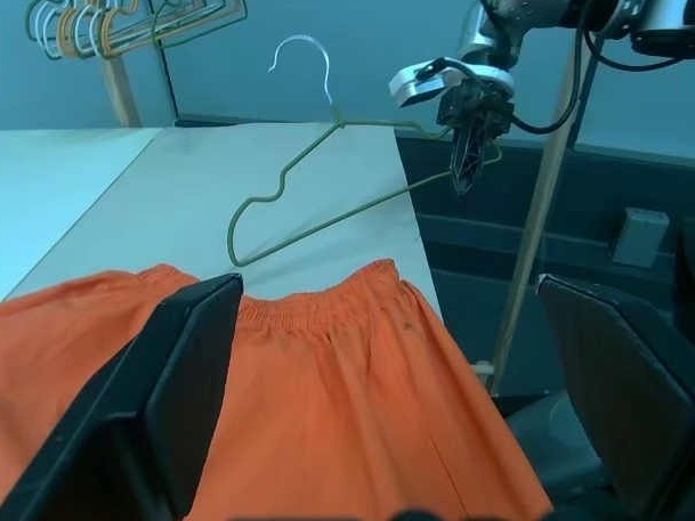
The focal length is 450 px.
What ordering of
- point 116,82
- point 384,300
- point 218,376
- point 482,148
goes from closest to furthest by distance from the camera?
point 218,376 → point 384,300 → point 482,148 → point 116,82

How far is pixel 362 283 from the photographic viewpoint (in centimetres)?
36.5

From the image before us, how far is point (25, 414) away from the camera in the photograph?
25.7 centimetres

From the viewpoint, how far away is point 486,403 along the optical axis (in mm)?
268

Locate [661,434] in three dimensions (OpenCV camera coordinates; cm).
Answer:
(4.6, 2.6, 6.5)

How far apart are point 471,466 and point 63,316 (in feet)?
0.92

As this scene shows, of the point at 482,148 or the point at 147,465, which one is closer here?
the point at 147,465

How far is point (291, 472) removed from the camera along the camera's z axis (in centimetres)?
24.5

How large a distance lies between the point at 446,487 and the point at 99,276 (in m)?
0.29

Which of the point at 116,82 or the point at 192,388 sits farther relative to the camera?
the point at 116,82

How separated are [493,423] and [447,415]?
0.086 ft

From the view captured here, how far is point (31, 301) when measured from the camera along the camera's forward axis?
31.6cm

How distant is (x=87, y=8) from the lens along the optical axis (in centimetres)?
64.4

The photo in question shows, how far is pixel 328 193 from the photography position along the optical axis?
1.803 ft

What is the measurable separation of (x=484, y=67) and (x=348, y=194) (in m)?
0.21

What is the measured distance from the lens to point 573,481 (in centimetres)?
39.3

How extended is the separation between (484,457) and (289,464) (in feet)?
0.36

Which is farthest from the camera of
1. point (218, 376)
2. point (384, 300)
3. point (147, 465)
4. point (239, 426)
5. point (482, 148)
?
point (482, 148)

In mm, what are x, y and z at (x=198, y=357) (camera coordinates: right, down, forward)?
(-25, 17, 75)

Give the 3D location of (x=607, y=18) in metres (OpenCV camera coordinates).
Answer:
(0.228, -0.213, 0.388)

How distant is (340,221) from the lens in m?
0.49

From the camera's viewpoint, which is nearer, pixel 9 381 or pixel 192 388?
pixel 192 388

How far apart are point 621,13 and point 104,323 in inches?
18.93
